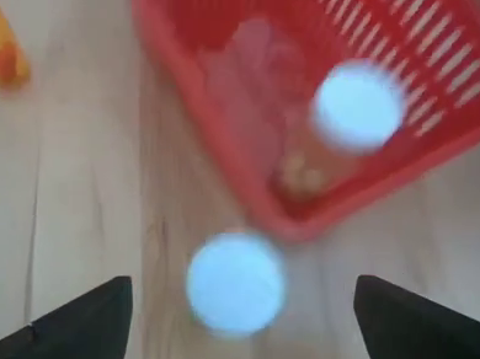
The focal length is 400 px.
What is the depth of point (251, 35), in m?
0.198
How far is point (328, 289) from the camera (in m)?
0.169
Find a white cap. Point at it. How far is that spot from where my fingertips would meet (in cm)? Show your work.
Where the fingertips would meet: pixel (246, 290), depth ≈ 10.9 cm
White cap: pixel (360, 96), depth ≈ 12.0 cm
Forward = object depth - fingertip depth = 12.0 - 10.9 = 1.1 cm
Right of the fingertips ≈ 3.5 cm
Down from the fingertips ≈ -5.7 cm
Distance = √(forward² + right² + down²) = √(1.1² + 3.5² + (-5.7)²) = 6.8 cm
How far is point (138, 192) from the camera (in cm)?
17.4
